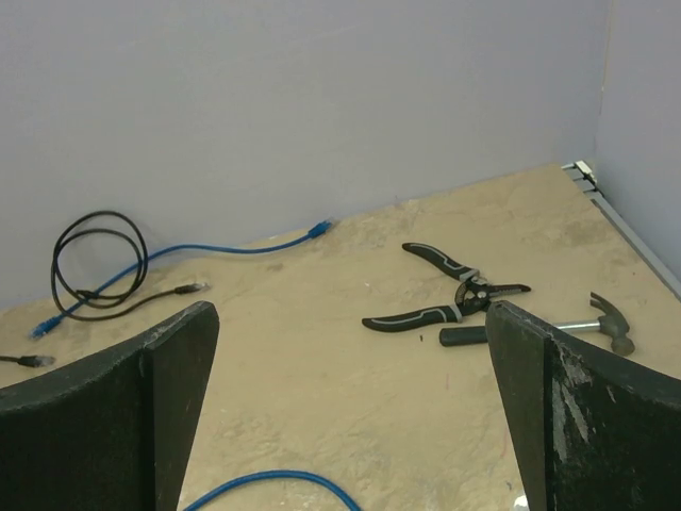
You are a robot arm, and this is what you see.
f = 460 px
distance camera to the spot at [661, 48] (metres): 0.432
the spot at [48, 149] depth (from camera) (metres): 0.575
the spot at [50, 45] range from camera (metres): 0.505
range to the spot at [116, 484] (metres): 0.087
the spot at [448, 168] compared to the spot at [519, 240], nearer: spot at [519, 240]
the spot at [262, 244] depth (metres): 0.661
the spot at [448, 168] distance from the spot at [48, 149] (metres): 0.506
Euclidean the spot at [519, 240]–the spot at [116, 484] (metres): 0.514
